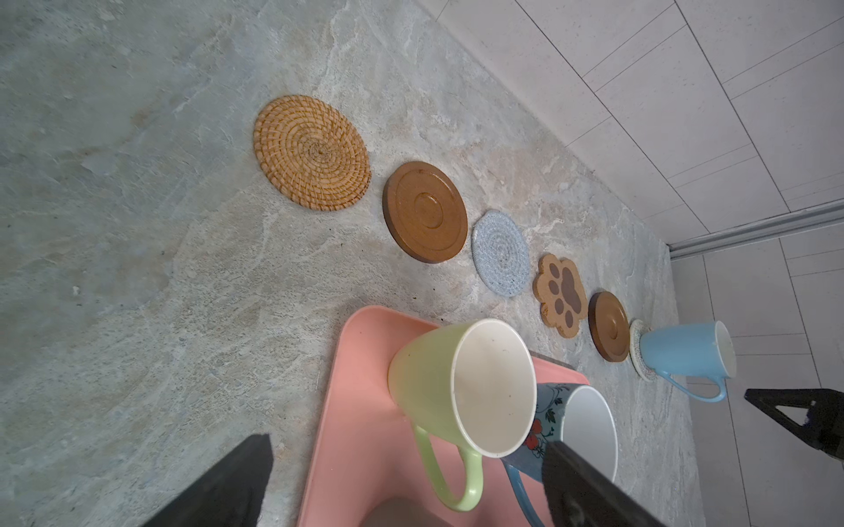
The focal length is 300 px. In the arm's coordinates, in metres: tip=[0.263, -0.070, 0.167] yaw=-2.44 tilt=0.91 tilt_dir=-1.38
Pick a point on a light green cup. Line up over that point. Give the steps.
Light green cup: pixel (449, 361)
Where the gripper would land: (292, 407)
Error right in the image ≈ 0.071 m
Error up in the image ≈ 0.029 m
Image right, in the arm's axes = (cos(yaw), sin(yaw)) = (cos(-2.44), sin(-2.44)) = (-0.764, -0.645)
Image up, in the arm's axes = (-sin(yaw), cos(yaw)) = (0.645, -0.764)
Move = error right × image right + error up × image up = 0.071 × (-0.764, -0.645) + 0.029 × (0.645, -0.764) = (-0.036, -0.068) m
Goal = tip + move = (0.263, -0.070) + (-0.036, -0.068) = (0.227, -0.138) m
Distance to move = √((-0.036)² + (-0.068)²) = 0.077 m
Lined up before the move (within 0.02 m)? 0.077 ≥ 0.02, so no
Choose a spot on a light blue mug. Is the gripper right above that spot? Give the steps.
Light blue mug: pixel (572, 418)
Where the gripper would land: (292, 407)
Error right in the image ≈ 0.210 m
Error up in the image ≈ -0.013 m
Image right, in the arm's axes = (cos(yaw), sin(yaw)) = (cos(-2.44), sin(-2.44)) = (-0.764, -0.645)
Image up, in the arm's axes = (-sin(yaw), cos(yaw)) = (0.645, -0.764)
Move = error right × image right + error up × image up = 0.210 × (-0.764, -0.645) + (-0.013) × (0.645, -0.764) = (-0.169, -0.126) m
Goal = tip + move = (0.263, -0.070) + (-0.169, -0.126) = (0.094, -0.196) m
Distance to move = √((-0.169)² + (-0.126)²) = 0.211 m
Lined up (within 0.02 m)? 0.211 ≥ 0.02, so no
